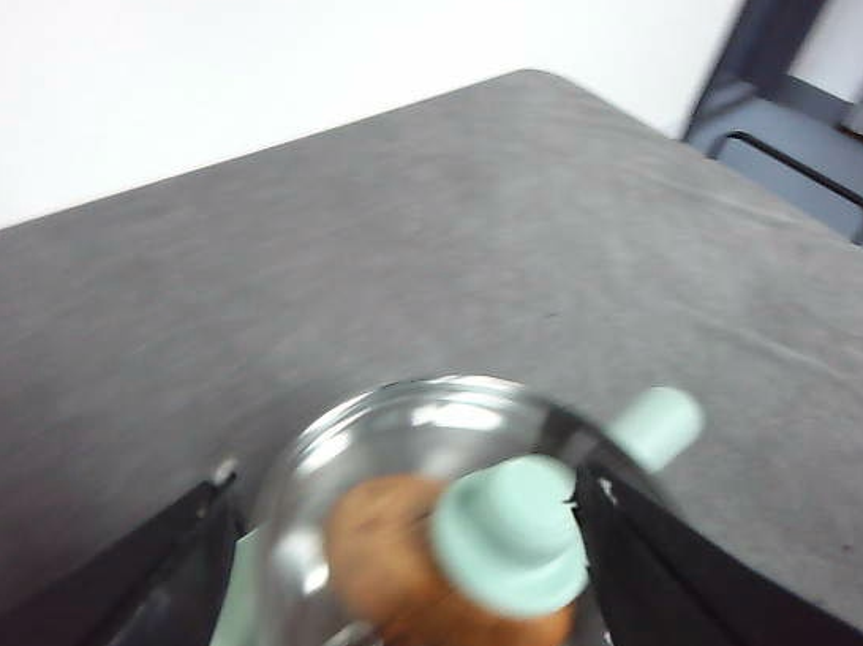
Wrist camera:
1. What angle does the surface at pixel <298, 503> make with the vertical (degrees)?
51
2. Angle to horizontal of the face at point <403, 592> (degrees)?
30
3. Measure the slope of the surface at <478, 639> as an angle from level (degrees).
55
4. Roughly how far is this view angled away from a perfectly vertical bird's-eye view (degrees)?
46
